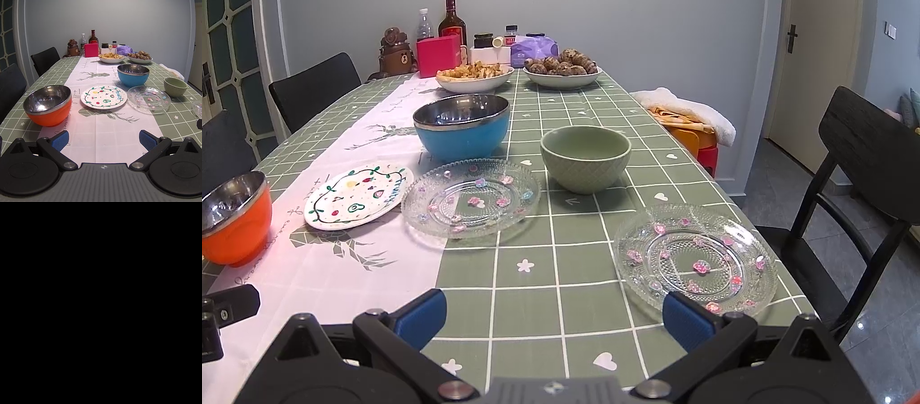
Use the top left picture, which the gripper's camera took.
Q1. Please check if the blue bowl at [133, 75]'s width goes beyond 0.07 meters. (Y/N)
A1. Y

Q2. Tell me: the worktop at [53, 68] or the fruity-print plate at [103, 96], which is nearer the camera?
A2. The fruity-print plate

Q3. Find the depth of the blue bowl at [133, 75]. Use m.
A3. 0.377 meters

